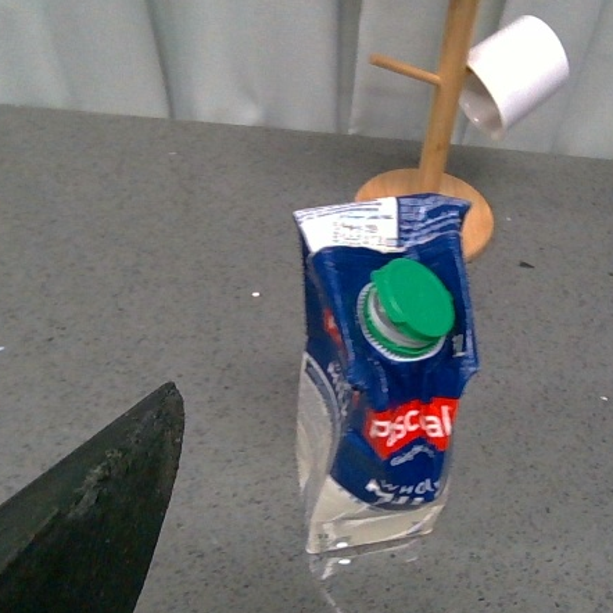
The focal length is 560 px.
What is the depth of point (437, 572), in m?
0.31
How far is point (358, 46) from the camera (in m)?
0.55
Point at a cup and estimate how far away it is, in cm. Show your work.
Location: (517, 67)
Edges: (463, 112), (556, 34)
Size in the image = sqrt((556 - 463)^2 + (112 - 34)^2) = 121 px
Actual size ≈ 9.3 cm
Depth = focal length * actual size / size in the image = 560 * 9.3 / 121 = 43.0 cm
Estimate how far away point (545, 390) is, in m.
0.40
